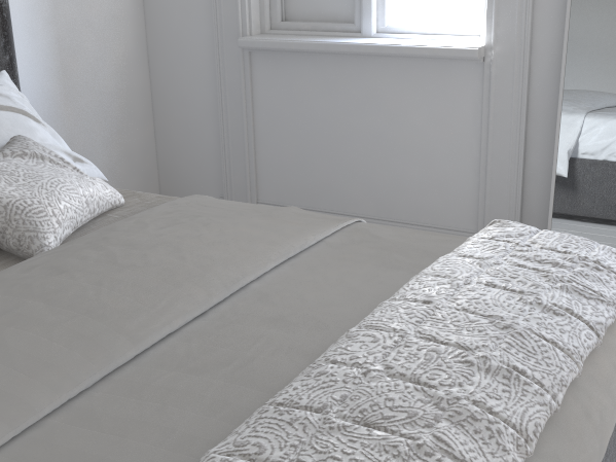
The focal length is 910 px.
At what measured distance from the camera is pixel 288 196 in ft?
13.6

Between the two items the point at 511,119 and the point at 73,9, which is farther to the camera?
the point at 73,9

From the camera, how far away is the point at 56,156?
256 cm

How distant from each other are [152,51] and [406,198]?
1.42 metres

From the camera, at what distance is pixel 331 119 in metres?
3.93

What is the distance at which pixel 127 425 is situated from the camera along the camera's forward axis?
56.1 inches

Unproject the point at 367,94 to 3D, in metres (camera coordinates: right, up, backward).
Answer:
(0.25, 0.57, -3.81)

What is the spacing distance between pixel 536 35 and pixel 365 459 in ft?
8.26

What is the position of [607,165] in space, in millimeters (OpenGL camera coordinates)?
(1075, 236, -3301)

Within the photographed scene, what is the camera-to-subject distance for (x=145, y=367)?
63.7 inches

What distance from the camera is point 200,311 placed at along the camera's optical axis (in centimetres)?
183

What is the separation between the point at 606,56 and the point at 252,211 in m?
1.56

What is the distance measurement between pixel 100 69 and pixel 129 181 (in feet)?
1.83

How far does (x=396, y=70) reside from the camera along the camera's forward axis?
3.71 meters

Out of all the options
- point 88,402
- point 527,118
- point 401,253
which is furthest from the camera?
point 527,118

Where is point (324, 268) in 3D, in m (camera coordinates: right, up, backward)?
(0.04, -0.08, -2.05)

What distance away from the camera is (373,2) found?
376 centimetres

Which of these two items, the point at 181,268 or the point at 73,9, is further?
the point at 73,9

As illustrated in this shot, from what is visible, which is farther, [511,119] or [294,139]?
[294,139]

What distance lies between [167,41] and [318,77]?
31.8 inches

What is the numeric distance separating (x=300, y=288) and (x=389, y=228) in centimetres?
50

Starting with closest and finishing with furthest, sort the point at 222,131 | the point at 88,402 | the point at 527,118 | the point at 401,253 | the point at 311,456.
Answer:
1. the point at 311,456
2. the point at 88,402
3. the point at 401,253
4. the point at 527,118
5. the point at 222,131

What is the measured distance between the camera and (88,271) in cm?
189
